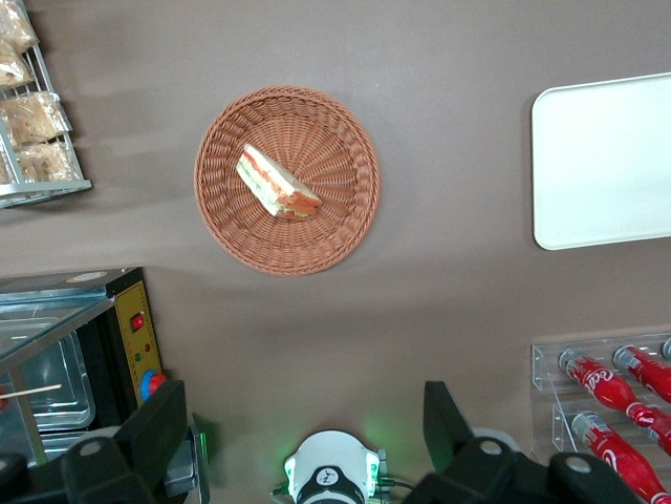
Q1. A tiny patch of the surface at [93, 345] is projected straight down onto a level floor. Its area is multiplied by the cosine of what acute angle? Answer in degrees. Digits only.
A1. 5

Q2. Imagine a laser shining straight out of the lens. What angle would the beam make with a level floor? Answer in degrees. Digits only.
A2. 78

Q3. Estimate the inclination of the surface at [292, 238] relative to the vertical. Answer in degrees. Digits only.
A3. 82

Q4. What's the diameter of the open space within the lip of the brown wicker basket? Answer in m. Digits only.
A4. 0.275

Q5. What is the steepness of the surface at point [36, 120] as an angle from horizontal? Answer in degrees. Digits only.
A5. 11

